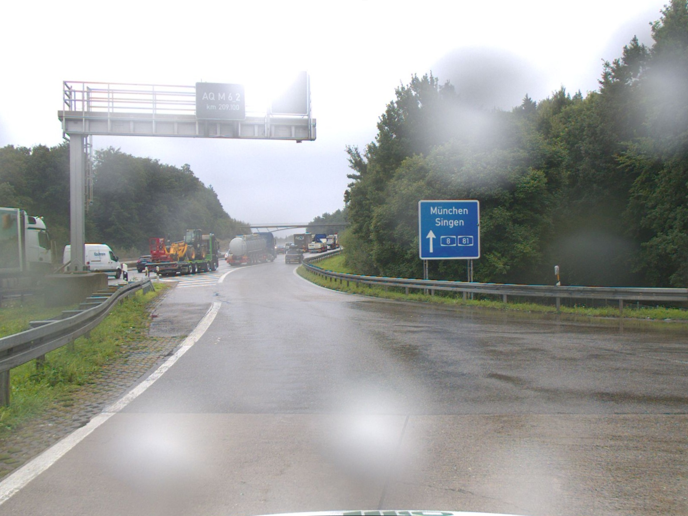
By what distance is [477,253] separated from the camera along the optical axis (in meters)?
28.2

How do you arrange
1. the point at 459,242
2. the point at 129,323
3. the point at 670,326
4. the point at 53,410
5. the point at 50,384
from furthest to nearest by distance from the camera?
the point at 459,242, the point at 670,326, the point at 129,323, the point at 50,384, the point at 53,410

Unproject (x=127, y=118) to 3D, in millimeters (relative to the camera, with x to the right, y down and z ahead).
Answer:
(-7655, -4723, 24733)

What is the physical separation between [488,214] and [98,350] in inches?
934

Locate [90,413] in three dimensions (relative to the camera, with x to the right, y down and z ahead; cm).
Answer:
(-246, 144, 682)

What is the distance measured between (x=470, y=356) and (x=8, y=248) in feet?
89.6

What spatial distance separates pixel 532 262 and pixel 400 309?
757cm

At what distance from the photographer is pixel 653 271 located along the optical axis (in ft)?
119

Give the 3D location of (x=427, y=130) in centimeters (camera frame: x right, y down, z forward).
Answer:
(487, -709, 4037)

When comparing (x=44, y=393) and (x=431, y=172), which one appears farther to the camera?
(x=431, y=172)

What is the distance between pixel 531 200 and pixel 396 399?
2644 centimetres

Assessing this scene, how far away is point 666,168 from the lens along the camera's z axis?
31745 mm

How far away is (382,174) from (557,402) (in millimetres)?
36383

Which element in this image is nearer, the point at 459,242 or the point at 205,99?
the point at 205,99

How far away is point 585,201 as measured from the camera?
42.9m

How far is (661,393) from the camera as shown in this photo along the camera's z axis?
26.0 ft

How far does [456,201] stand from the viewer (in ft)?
106

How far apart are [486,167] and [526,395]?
25701 mm

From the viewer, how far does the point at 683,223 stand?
35.7 m

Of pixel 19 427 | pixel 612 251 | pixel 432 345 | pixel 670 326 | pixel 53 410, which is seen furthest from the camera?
pixel 612 251

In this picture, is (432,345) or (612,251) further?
(612,251)

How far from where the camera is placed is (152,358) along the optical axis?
1067cm

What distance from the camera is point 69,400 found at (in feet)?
24.8
